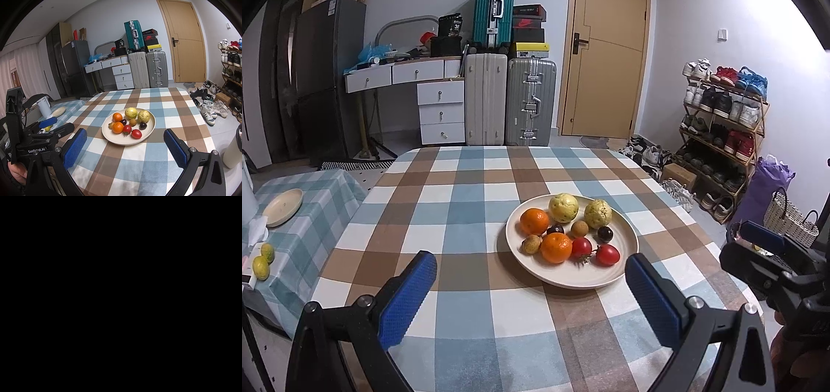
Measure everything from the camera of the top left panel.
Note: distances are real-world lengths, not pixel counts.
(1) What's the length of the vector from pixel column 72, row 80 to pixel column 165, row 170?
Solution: ~8.1 feet
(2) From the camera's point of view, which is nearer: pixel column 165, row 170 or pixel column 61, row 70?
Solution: pixel column 165, row 170
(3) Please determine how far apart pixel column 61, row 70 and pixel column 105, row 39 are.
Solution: ~4.7 feet
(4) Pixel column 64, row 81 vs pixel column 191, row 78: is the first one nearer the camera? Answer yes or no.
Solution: no
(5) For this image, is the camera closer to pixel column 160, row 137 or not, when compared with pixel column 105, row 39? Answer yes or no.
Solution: yes
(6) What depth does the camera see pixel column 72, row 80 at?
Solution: ~6.7 feet
